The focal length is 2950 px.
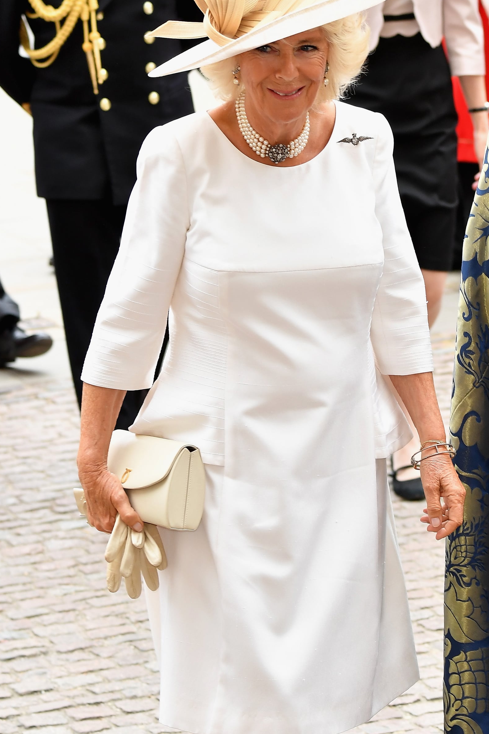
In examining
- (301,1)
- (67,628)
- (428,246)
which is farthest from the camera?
(428,246)

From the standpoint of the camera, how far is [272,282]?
4.96 metres

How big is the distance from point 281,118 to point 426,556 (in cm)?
414

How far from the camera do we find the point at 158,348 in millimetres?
5204

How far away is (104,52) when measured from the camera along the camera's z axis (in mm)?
9201

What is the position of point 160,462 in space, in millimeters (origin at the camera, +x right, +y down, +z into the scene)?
(-145, 164, 5057)

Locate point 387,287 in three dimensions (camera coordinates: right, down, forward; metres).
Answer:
(0.26, -0.14, 5.28)

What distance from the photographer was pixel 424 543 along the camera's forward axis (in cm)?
918

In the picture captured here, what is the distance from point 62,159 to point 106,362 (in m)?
4.19

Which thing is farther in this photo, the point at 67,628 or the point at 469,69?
the point at 469,69

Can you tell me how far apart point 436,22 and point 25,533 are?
211 centimetres

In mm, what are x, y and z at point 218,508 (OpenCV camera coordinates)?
(-45, 247, 5131)

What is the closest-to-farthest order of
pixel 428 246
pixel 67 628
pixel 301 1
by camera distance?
1. pixel 301 1
2. pixel 67 628
3. pixel 428 246

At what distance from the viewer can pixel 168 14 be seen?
9347 millimetres

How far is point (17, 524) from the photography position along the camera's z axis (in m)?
9.70

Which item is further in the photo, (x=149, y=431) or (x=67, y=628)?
(x=67, y=628)

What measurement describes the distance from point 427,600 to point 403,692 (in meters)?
2.93

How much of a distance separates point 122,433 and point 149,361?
219mm

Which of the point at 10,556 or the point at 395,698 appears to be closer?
the point at 395,698

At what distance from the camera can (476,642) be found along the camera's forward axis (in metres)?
5.12

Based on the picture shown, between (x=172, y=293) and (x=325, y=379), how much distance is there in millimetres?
321

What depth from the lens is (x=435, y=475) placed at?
16.8 feet

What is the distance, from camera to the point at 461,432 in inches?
201
